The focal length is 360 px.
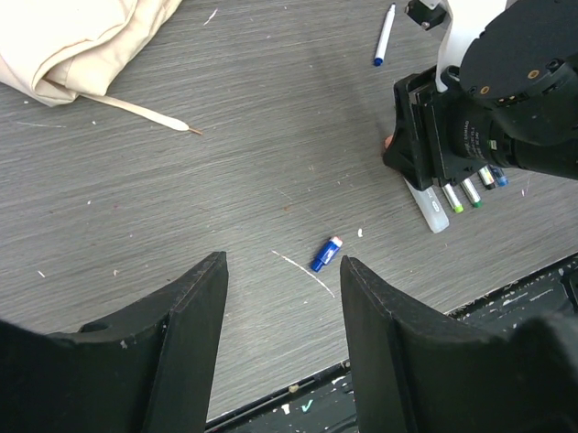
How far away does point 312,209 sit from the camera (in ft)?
1.206

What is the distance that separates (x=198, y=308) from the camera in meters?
0.096

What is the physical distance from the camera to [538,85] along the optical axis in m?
0.162

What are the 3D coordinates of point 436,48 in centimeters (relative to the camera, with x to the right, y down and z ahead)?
(18.2, -20.7, 44.1)

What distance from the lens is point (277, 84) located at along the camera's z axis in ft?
1.231

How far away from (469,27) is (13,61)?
1.068 feet

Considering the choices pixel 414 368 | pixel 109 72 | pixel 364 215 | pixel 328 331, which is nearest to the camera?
pixel 414 368

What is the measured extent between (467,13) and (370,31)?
0.195m

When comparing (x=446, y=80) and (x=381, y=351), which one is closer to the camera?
(x=381, y=351)

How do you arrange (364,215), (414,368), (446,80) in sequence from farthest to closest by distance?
(364,215)
(446,80)
(414,368)

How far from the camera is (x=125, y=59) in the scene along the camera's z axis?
0.313m

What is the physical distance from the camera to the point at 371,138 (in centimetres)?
39.8

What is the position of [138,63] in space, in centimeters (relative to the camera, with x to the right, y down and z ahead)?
(-14.3, -14.5, 33.9)

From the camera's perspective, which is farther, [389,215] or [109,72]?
[389,215]

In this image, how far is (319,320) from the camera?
13.93 inches

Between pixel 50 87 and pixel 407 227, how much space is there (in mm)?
358

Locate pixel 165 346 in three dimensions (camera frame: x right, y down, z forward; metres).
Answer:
(-0.025, 0.026, 0.071)

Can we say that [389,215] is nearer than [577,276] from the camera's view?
Yes

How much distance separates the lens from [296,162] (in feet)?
1.212

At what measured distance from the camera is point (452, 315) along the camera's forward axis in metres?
0.398

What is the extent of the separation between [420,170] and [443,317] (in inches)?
9.93

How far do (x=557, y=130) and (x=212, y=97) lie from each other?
0.929 feet
